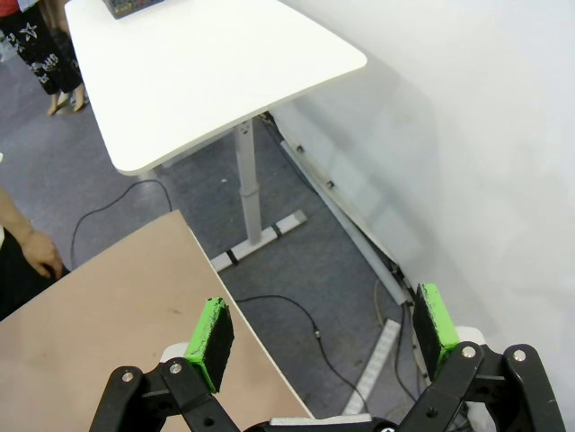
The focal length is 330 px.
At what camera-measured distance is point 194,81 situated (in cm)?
55.9

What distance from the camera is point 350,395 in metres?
1.06

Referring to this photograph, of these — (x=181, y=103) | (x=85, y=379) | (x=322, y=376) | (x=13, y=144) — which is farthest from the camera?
(x=13, y=144)

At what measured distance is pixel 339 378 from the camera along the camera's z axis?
1.09m

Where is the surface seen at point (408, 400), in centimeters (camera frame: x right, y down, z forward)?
(44.2, 67.7, 106.0)

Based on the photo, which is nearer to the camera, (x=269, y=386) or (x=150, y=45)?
(x=269, y=386)

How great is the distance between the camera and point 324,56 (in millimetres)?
612

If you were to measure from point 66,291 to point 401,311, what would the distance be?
1182 mm

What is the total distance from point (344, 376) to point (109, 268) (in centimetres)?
96.9

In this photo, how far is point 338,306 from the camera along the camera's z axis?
1.23 metres

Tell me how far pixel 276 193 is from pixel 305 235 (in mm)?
239

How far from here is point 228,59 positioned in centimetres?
59.4

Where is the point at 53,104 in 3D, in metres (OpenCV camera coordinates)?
(-1.594, -0.779, 1.672)

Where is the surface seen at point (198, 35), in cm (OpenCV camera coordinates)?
(-21.3, -42.1, 63.8)

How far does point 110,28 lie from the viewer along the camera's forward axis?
66.4 centimetres

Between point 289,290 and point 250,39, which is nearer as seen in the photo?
point 250,39

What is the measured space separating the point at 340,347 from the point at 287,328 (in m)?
0.21

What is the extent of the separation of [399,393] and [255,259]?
77.2 cm

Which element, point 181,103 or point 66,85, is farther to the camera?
point 66,85

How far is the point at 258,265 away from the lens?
1273 millimetres

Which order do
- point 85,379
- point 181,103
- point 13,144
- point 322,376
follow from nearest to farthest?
point 85,379 < point 181,103 < point 322,376 < point 13,144

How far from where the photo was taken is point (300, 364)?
1105 millimetres

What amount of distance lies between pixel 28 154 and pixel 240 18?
1.70 m
